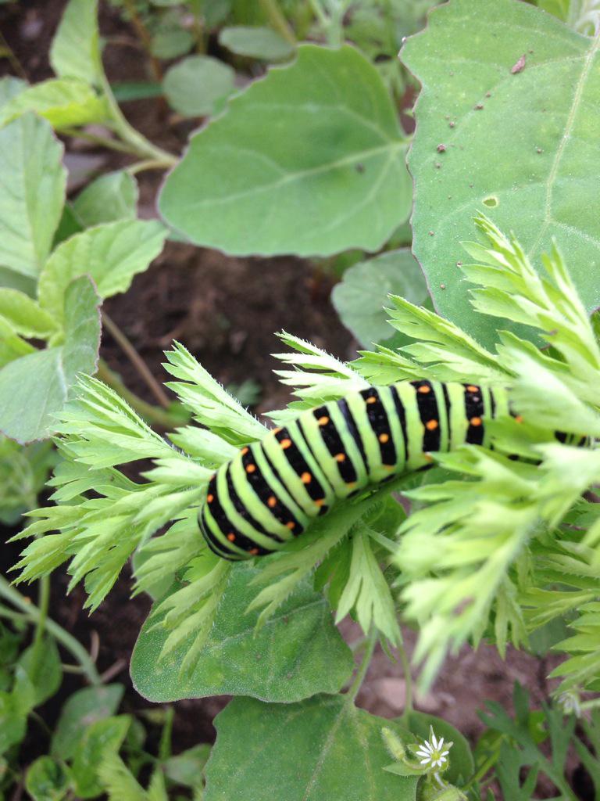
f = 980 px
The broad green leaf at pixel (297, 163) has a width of 2.4 centimeters.
